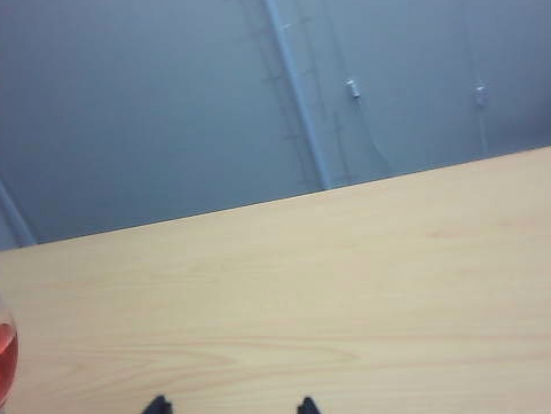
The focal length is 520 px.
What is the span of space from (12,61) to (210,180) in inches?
40.53

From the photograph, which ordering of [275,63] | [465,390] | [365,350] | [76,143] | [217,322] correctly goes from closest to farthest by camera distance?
[465,390] < [365,350] < [217,322] < [275,63] < [76,143]

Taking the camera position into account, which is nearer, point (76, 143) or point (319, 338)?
point (319, 338)

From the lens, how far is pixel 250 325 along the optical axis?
50.9 centimetres

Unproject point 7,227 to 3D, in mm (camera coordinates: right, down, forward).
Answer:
(-1424, 110, 2809)

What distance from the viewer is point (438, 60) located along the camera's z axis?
1.858 m

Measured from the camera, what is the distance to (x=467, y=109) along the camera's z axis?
1.900 meters

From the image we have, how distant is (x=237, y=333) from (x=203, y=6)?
1.778m

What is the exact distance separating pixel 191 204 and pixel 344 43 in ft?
3.388

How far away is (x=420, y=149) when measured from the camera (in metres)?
2.020

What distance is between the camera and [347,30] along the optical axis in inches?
75.17

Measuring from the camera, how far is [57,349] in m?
0.595

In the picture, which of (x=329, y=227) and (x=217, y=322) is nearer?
(x=217, y=322)

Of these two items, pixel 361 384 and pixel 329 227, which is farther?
pixel 329 227

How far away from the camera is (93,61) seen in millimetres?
2263

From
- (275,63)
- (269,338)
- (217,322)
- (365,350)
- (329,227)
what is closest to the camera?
(365,350)

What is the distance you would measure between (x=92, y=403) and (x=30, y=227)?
2.649 meters

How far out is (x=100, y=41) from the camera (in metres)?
2.213

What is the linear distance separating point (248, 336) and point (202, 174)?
1932 mm

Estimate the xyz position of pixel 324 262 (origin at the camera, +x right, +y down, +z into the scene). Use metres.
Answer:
(0.055, 0.061, 0.577)

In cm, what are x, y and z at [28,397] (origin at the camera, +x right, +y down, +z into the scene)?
(-24.4, 18.8, 51.9)

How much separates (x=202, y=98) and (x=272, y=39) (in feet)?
1.308

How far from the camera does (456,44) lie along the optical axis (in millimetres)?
1818
